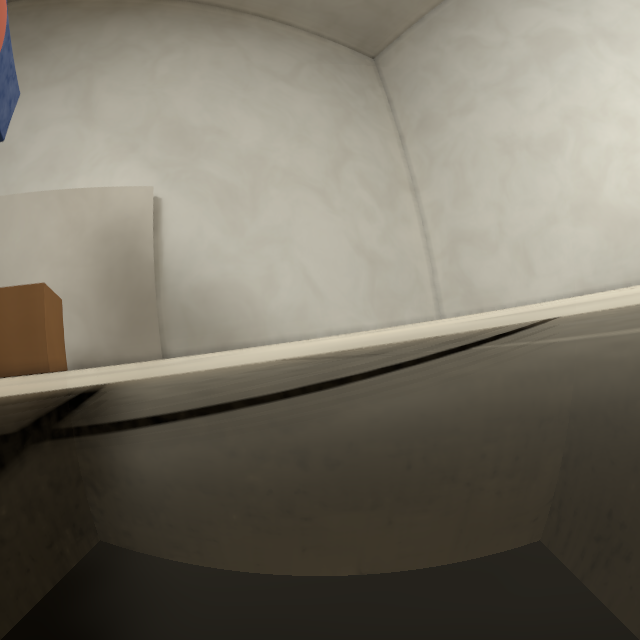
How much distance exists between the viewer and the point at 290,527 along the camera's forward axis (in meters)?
0.077

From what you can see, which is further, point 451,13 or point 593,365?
point 451,13

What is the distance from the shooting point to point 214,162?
175.3 cm

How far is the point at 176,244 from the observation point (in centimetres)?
159.2

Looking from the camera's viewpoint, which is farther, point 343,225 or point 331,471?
point 343,225

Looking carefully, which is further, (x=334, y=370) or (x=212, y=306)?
(x=212, y=306)

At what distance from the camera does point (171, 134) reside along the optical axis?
1.613 metres

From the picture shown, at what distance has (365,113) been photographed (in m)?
2.571

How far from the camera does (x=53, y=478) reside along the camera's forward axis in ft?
0.348

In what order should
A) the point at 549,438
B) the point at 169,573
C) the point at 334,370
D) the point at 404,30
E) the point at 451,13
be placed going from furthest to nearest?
1. the point at 404,30
2. the point at 451,13
3. the point at 334,370
4. the point at 549,438
5. the point at 169,573

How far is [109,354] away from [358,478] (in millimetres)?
1529

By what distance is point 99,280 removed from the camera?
1281 millimetres

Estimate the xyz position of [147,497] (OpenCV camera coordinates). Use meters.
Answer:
(-0.064, 0.066, 0.097)

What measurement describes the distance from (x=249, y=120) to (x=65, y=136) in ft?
4.001

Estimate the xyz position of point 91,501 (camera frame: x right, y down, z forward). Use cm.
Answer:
(-8.7, 6.9, 8.9)

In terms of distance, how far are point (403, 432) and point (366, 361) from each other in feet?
1.300

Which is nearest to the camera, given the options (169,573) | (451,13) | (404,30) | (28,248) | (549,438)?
(169,573)

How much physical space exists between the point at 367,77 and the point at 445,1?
1223mm

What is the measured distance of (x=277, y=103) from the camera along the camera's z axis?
2.058m

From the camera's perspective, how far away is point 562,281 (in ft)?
5.756

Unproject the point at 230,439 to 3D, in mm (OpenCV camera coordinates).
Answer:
(-51, 69, 174)

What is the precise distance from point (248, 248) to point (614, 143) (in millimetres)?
2455

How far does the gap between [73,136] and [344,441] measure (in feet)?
6.973
